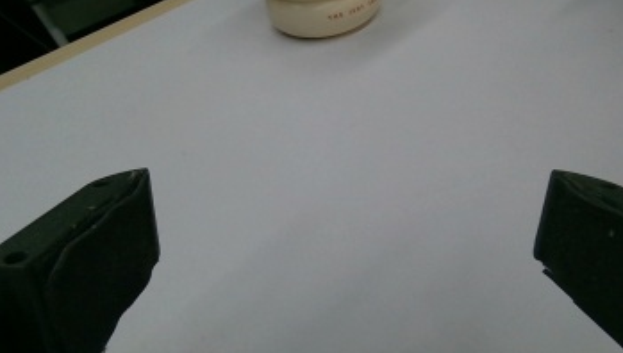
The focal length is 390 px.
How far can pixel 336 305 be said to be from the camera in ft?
0.552

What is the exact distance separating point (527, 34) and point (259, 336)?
0.284 metres

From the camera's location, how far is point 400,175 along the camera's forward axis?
0.213 metres

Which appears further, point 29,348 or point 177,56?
point 177,56

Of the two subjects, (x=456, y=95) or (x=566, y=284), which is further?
(x=456, y=95)

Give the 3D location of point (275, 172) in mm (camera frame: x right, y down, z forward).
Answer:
(-21, -3, 231)

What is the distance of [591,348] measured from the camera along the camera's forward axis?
5.53 inches

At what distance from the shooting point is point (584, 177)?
0.083 metres

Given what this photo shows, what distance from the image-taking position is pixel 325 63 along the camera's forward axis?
0.305 metres

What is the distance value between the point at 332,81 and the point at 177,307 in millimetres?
187

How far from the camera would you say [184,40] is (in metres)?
0.375

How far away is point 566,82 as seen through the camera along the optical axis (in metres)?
0.244

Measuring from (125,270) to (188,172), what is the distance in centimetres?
17.0

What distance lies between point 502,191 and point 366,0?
19.8cm

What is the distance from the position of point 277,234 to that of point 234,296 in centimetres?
3.8

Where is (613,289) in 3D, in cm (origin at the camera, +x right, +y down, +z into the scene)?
(5.7, 2.1, 7.1)

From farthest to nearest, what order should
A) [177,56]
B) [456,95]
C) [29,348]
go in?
[177,56], [456,95], [29,348]

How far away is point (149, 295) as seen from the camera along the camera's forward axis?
18.7 centimetres

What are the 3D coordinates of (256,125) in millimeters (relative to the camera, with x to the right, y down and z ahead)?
(-37, -34, 264)

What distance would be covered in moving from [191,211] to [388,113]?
0.136 metres

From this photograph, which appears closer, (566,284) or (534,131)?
(566,284)

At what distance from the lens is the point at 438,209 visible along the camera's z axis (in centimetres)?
19.4

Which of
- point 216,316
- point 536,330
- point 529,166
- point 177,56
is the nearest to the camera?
point 536,330
